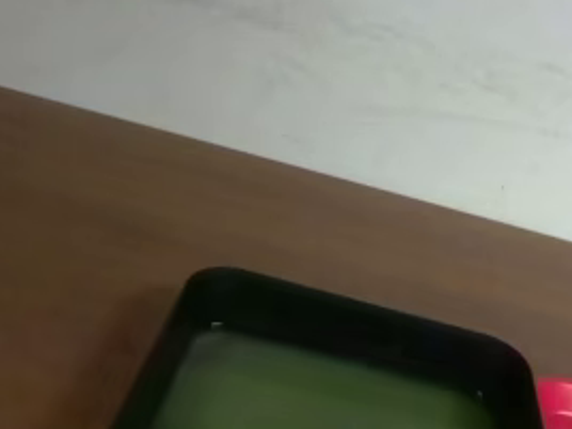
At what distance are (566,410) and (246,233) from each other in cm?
24.9

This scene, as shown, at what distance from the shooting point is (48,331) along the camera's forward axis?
371 millimetres

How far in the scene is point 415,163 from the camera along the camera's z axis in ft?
2.03

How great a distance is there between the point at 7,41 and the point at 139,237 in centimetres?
26.6

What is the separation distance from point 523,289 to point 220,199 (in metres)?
0.25

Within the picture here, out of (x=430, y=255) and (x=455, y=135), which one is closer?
(x=430, y=255)

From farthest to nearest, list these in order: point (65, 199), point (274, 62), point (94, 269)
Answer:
point (274, 62), point (65, 199), point (94, 269)

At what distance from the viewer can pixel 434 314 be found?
463 mm

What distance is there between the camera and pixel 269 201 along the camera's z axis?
561mm

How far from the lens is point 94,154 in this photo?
1.856 ft

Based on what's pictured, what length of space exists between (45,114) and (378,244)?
0.988ft

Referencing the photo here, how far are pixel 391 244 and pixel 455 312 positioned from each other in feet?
0.30

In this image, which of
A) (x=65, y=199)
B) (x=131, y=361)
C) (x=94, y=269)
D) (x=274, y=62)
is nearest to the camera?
(x=131, y=361)

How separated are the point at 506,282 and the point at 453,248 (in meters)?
0.05

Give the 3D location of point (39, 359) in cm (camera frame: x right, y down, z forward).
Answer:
(-11.9, 7.2, 35.1)

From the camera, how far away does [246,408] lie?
0.34 meters

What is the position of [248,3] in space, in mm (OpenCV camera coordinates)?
(-28, -171, 586)

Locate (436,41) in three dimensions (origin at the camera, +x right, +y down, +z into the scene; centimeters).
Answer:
(12.6, -14.2, 57.3)

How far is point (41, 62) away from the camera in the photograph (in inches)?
24.95

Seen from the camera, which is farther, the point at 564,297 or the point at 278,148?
the point at 278,148

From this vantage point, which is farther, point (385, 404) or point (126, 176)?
point (126, 176)

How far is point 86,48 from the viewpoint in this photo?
0.62m

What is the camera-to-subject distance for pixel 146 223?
1.606 feet
